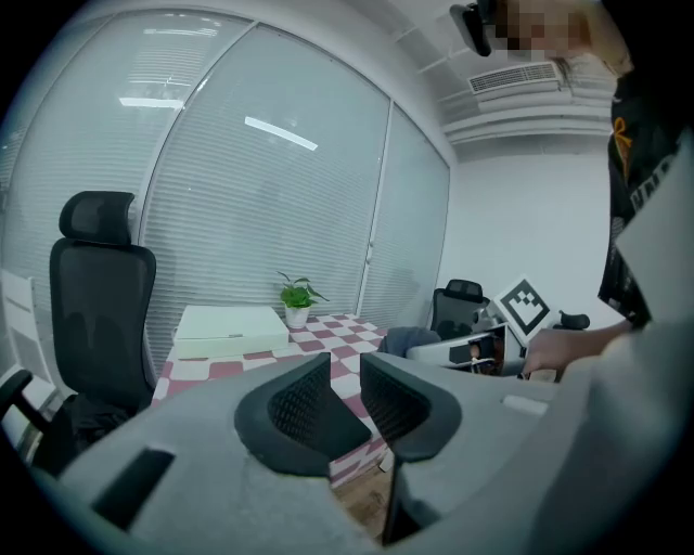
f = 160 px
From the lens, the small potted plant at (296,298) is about 61 centimetres away.
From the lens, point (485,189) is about 133 centimetres away.
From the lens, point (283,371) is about 8 centimetres away.
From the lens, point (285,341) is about 47 centimetres away.
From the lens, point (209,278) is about 53 centimetres away.
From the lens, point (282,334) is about 46 centimetres away.
